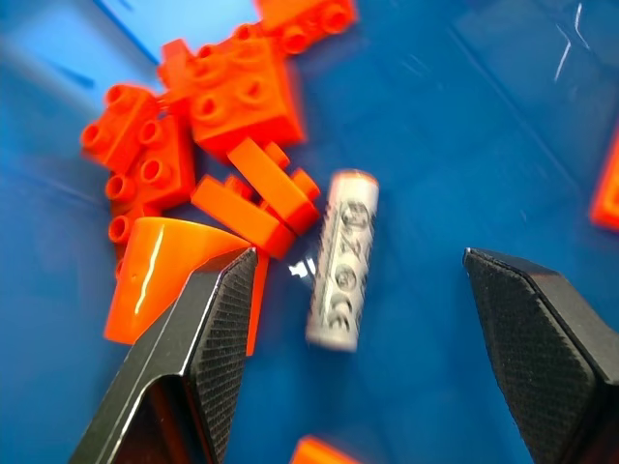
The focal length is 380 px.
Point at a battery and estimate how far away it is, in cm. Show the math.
Position in the image: (340, 259)
Edges: (329, 348), (357, 170)
Apparent size = √((357 − 329)² + (348 − 170)²) = 180 px
True size ≈ 5.0 cm
Distance = focal length × true size ÷ apparent size = 380 × 5.0 ÷ 180 = 10.6 cm
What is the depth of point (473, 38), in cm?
12.9
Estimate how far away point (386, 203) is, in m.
0.120
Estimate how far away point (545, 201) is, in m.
0.106
